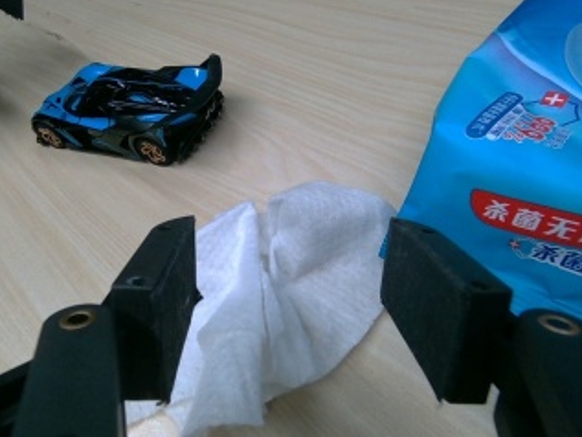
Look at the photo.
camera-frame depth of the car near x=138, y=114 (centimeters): 23.4
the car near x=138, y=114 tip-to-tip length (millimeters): 129
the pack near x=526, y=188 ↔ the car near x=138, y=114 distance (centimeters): 19.6
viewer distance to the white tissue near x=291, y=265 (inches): 6.9
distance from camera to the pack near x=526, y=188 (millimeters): 113
